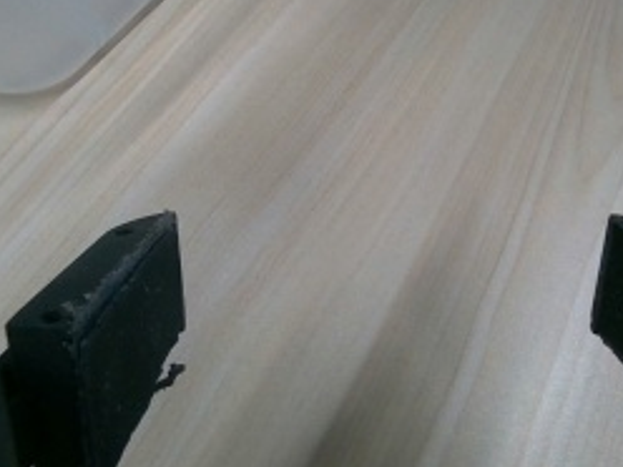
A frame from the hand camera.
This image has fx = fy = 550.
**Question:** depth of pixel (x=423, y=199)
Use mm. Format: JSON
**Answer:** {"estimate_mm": 166}

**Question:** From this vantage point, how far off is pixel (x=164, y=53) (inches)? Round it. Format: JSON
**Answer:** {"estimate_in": 7}

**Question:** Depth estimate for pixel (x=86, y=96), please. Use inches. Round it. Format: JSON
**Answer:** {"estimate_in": 7}

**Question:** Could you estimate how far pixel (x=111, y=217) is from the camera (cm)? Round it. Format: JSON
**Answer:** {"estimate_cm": 16}

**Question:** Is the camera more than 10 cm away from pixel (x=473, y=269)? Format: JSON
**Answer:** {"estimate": true}

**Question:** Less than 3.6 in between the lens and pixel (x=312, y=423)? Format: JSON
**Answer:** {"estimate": false}

